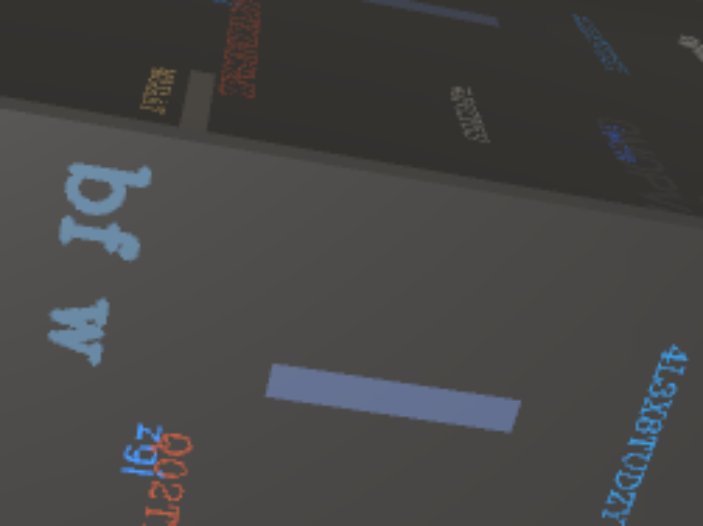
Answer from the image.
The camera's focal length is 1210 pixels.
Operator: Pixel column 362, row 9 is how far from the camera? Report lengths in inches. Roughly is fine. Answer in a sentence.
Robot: The z-distance from the camera to pixel column 362, row 9 is 6 in.
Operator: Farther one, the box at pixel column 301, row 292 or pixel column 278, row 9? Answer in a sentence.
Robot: When the box at pixel column 301, row 292 and pixel column 278, row 9 are compared by camera distance, the farther is pixel column 278, row 9.
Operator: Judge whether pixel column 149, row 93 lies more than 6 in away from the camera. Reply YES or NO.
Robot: NO
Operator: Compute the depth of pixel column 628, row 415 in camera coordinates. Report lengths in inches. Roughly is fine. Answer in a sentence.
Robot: The camera sees pixel column 628, row 415 at a depth of 5 in.
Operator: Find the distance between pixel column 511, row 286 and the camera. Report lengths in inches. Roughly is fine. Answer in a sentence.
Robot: Looking through the camera, pixel column 511, row 286 is about 5 in away.
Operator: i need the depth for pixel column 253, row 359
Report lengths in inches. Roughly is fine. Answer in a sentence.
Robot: From where the picture was taken, pixel column 253, row 359 is about 5 in away.
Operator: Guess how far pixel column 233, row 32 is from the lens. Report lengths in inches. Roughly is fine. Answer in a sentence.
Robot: Pixel column 233, row 32 lies at roughly 5 in from the camera.
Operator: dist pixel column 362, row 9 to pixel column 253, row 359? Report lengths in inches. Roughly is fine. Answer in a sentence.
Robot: The estimated distance from pixel column 253, row 359 to pixel column 362, row 9 is 2 in.
